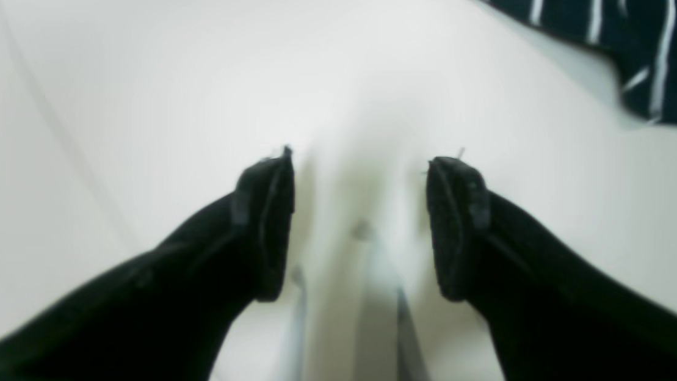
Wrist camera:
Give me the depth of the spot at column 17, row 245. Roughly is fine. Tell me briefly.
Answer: The spot at column 17, row 245 sits about 8 in away.
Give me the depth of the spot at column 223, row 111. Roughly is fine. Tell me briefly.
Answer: The spot at column 223, row 111 sits about 8 in away.
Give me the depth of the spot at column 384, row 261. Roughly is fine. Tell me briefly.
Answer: The spot at column 384, row 261 sits about 7 in away.
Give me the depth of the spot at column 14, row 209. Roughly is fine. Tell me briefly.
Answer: The spot at column 14, row 209 sits about 8 in away.
